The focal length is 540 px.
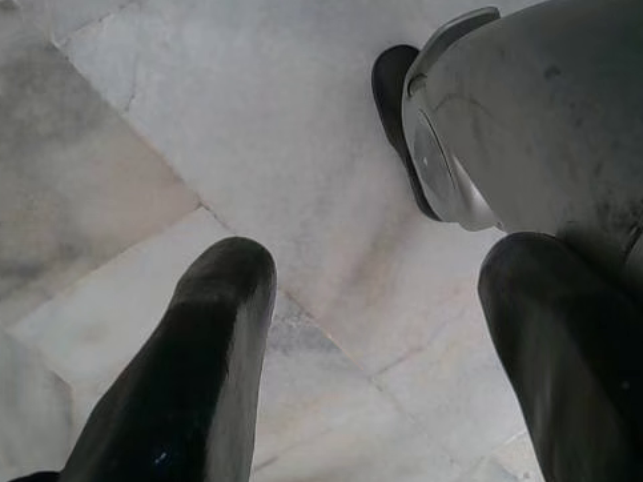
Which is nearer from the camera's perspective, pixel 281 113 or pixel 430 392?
pixel 281 113

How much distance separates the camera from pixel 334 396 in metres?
0.674

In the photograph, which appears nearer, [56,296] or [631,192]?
[631,192]

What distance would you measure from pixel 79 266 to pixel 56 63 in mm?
230

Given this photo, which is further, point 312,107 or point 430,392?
point 430,392

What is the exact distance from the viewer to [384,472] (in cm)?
70.1

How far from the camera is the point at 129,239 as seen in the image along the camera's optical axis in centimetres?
63.2

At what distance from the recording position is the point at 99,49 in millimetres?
574

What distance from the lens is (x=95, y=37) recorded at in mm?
571

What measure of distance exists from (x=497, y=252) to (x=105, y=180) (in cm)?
59.6

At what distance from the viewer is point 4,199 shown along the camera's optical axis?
0.634 meters

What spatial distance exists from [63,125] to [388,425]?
52.0 centimetres

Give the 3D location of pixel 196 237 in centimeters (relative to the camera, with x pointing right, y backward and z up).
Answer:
(-14.3, -62.5, 0.4)

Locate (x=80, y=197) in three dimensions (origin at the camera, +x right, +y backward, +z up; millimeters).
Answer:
(-273, -623, 49)

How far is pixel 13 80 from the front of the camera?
1.942ft

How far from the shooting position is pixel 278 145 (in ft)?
1.934

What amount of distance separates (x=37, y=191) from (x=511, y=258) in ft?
2.137
